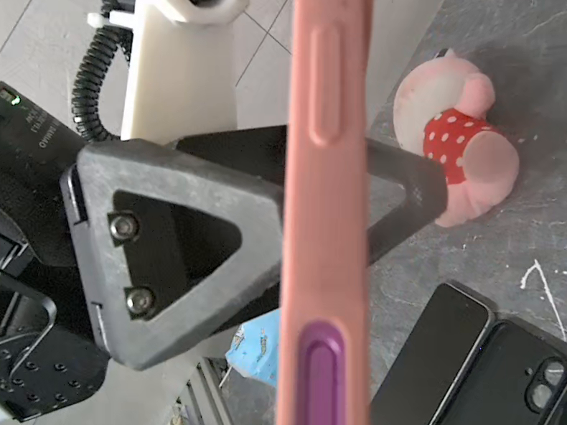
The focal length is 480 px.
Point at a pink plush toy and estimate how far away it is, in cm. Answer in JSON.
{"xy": [443, 100], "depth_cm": 46.8}
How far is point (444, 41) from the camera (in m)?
0.655
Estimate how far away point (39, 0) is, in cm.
57.1
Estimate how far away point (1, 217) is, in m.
0.184
